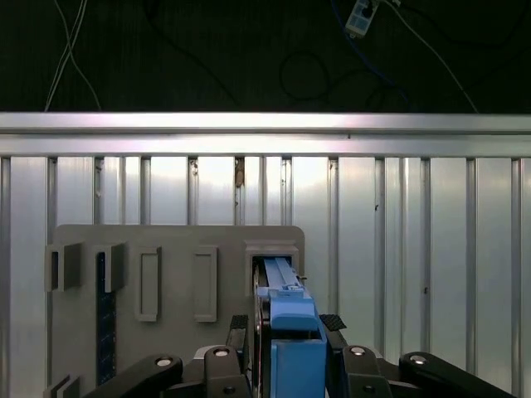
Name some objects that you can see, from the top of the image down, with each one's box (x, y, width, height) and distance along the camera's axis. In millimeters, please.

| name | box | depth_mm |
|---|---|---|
| white power strip | [345, 0, 34, 38] | 1118 |
| dark blue strip | [96, 253, 20, 133] | 254 |

